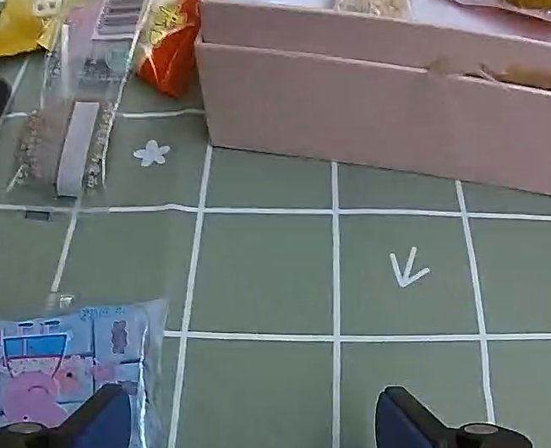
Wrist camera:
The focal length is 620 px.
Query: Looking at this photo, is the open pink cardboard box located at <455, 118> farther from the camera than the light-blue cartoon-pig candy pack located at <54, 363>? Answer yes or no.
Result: Yes
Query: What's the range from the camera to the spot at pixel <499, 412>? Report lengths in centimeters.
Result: Approximately 18 cm
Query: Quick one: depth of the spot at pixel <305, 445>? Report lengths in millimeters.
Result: Approximately 174 mm
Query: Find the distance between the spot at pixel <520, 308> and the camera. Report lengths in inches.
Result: Approximately 8 in
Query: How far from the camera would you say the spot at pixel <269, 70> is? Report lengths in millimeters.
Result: Approximately 204 mm
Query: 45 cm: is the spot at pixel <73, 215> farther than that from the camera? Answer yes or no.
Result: No
